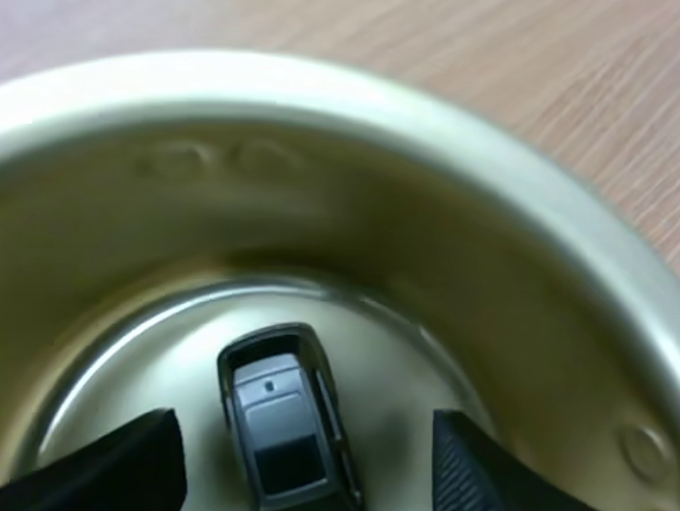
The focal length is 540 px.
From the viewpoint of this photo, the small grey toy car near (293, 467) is 11.5 cm away.
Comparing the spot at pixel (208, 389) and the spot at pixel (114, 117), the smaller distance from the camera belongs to the spot at pixel (114, 117).
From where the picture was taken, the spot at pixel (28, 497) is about 7.7 cm away.
